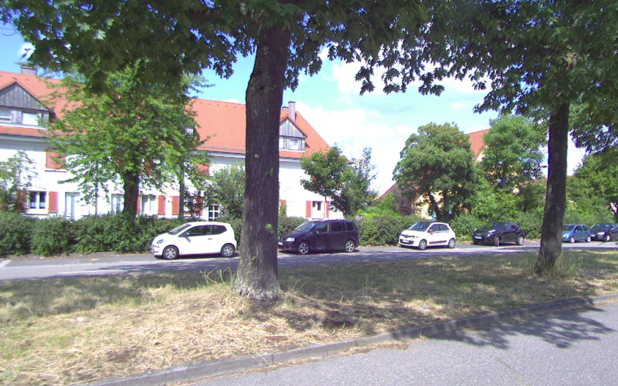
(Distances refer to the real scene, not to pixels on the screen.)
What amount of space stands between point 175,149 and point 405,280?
538 inches

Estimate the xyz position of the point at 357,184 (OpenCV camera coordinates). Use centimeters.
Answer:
(305, -51, 2552)

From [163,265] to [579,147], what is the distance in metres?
20.3

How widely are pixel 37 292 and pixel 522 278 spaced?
9.11 metres

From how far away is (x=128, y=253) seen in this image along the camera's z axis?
17834 mm

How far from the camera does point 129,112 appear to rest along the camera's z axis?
17.4 m

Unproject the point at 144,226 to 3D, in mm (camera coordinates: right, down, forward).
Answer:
(-7376, 1467, 18227)

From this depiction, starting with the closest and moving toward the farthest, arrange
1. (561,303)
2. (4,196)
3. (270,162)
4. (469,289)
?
(270,162) → (561,303) → (469,289) → (4,196)

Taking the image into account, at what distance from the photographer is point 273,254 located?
5.45 m

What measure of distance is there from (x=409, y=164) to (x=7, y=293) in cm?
2626

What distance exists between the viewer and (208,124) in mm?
33504

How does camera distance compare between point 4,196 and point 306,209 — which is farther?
point 306,209

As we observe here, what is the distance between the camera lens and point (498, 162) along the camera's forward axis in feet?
103

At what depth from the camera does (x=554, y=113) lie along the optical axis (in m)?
8.50

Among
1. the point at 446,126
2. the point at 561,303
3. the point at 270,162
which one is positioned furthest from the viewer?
the point at 446,126

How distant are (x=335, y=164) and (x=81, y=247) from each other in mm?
13327

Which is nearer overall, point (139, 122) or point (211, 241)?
point (211, 241)

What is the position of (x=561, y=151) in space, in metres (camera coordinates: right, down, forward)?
(5.22, -0.82, 8.48)

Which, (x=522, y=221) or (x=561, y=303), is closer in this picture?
(x=561, y=303)

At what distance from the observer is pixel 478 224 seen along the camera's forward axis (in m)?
29.3

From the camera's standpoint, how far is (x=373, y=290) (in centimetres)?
698

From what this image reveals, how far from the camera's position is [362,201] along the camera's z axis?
83.7 ft

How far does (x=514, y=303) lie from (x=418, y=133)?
30.5 meters
